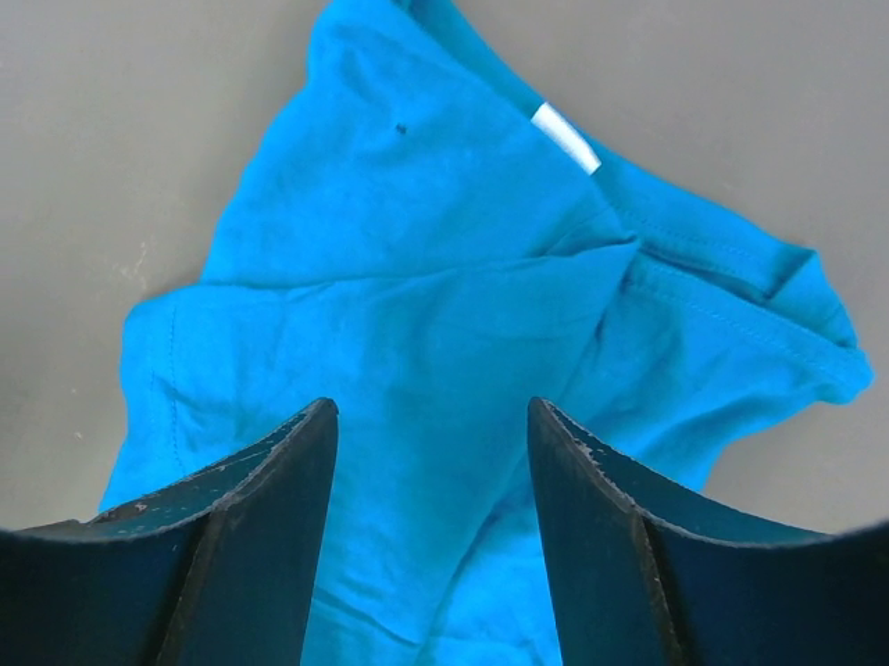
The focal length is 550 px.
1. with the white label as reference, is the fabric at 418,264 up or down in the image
down
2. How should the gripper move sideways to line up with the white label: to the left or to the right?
right
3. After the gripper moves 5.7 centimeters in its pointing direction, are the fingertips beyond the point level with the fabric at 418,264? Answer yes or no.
yes
